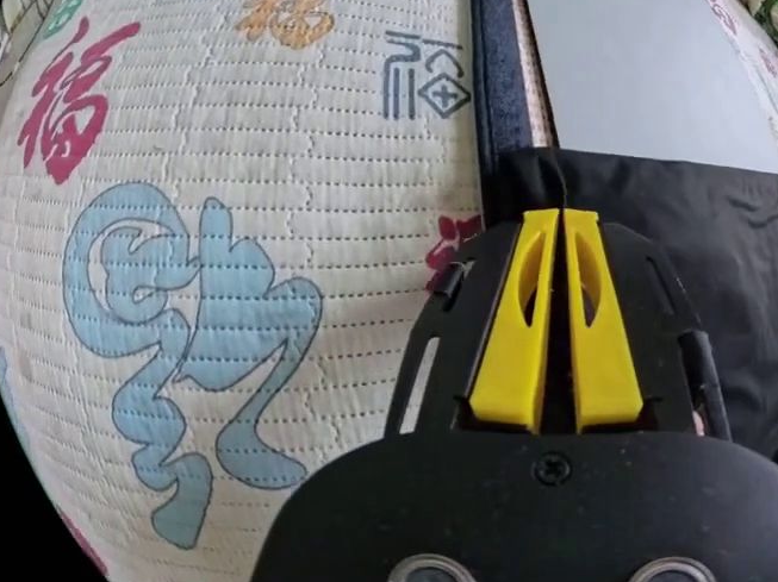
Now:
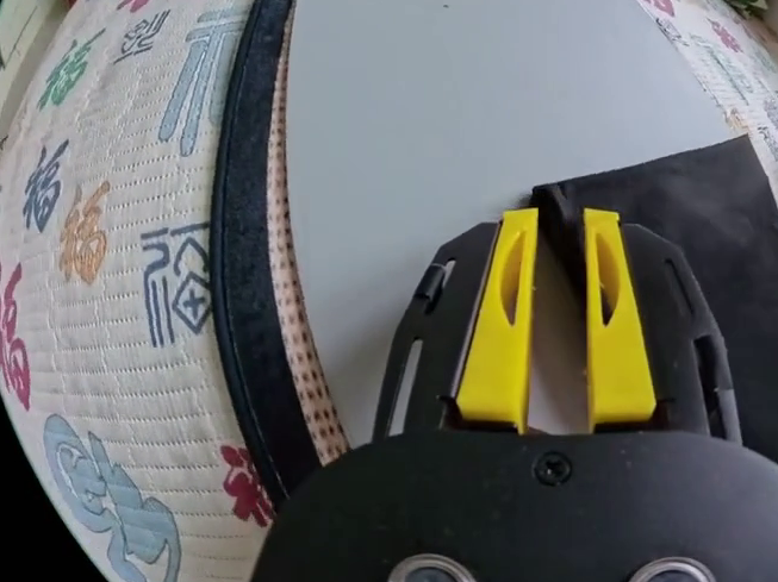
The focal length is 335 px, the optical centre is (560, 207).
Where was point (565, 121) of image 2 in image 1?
[684, 79]
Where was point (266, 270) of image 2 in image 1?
[522, 90]
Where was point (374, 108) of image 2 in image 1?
[584, 25]
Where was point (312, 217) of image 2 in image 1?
[557, 71]
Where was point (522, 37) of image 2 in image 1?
[655, 16]
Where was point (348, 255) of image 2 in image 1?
[581, 102]
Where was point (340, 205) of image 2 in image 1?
[573, 72]
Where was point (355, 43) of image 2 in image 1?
out of view
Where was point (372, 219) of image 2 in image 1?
[593, 88]
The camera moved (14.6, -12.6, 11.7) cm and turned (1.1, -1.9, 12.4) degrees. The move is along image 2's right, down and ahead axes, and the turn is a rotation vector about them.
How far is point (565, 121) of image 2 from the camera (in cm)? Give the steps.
Same point in image 1: (684, 79)
Lens distortion: too large to triangulate
Estimated depth ≈ 32.7 cm
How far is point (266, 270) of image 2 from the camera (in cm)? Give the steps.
Same point in image 1: (522, 90)
Lens distortion: too large to triangulate
Estimated depth ≈ 16.3 cm
